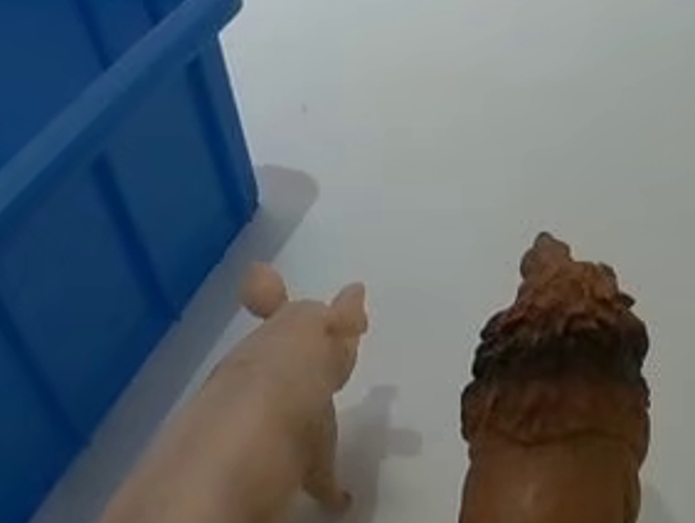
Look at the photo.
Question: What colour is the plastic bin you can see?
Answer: The plastic bin is blue.

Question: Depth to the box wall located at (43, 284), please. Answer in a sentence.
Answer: The distance from the camera to the box wall located at (43, 284) is 22.7 cm.

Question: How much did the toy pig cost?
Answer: I can't tell from the picture.

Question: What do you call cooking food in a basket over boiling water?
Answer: Steaming.

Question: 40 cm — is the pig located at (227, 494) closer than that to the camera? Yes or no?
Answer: Yes.

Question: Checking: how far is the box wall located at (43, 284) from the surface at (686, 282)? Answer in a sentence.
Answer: As the crow flies, the box wall located at (43, 284) to the surface at (686, 282) is 16.6 cm.

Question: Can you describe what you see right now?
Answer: I see a toy pig and a brown, shaggy-maned animal figure, both facing away from me on a white surface, with a blue plastic bin on the left.

